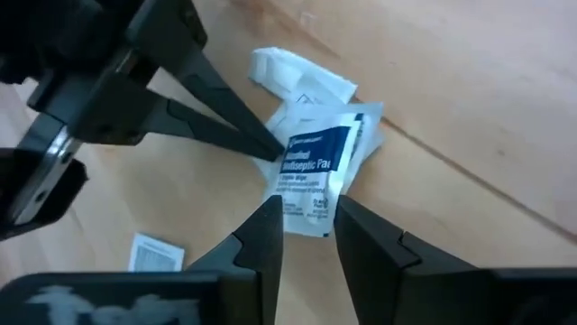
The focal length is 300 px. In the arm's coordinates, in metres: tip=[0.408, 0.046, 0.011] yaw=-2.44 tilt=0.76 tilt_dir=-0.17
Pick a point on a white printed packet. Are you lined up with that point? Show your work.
White printed packet: at (307, 180)
Where the gripper would land if lowered straight down: (322, 212)
Gap right in the image ≈ -0.007 m
Gap up in the image ≈ 0.014 m
Image right, in the arm's axes = (cos(yaw), sin(yaw)) = (cos(-2.44), sin(-2.44)) = (-0.764, -0.645)
Image up, in the arm's axes = (-sin(yaw), cos(yaw)) = (0.645, -0.764)
Move = gap right × image right + gap up × image up = -0.007 × (-0.764, -0.645) + 0.014 × (0.645, -0.764) = (0.014, -0.006) m
Target = tip + move = (0.408, 0.046) + (0.014, -0.006) = (0.422, 0.040) m
Length of the move = √(0.014² + (-0.006)²) = 0.015 m
Lined up (within 0.02 m)? 0.015 < 0.02, so yes
